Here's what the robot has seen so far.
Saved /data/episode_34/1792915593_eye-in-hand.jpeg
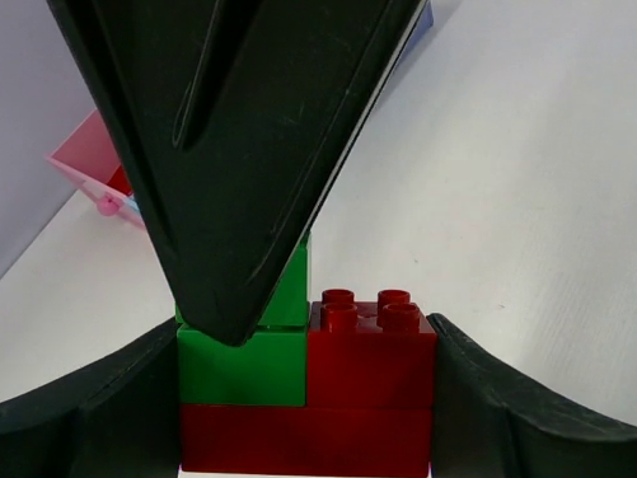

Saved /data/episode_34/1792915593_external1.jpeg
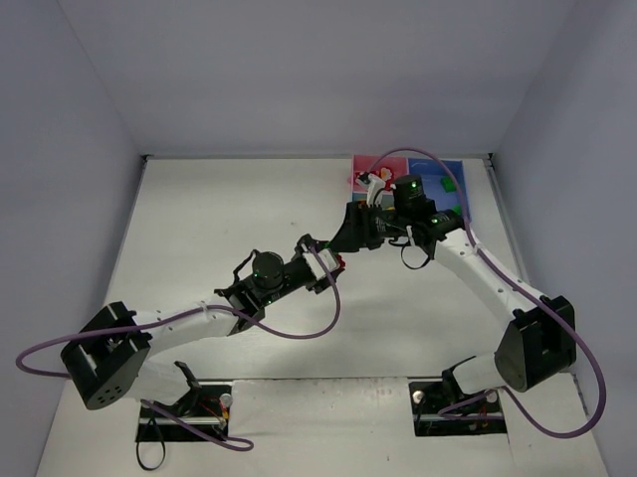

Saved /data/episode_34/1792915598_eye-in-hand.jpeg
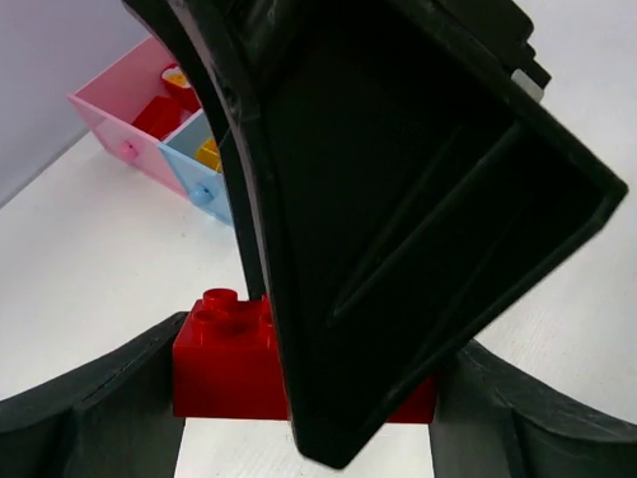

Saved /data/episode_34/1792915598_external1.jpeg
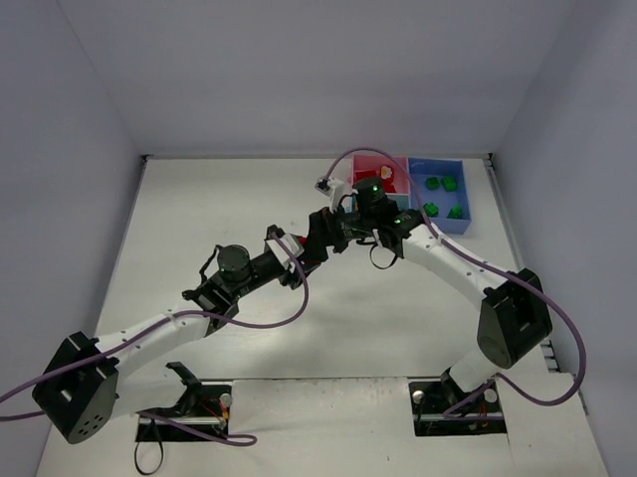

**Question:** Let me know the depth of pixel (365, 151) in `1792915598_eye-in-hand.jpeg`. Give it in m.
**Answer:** 0.083

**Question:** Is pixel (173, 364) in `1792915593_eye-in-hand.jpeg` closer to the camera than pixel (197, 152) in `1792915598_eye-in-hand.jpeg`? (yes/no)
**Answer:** Yes.

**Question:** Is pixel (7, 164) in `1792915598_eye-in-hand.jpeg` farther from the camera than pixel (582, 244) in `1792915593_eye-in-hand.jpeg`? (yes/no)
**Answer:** Yes.

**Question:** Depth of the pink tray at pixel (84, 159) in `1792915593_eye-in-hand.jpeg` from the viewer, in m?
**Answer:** 0.508

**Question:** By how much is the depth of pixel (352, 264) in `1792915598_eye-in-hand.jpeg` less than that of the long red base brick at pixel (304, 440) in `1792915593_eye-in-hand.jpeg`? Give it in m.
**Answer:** 0.031

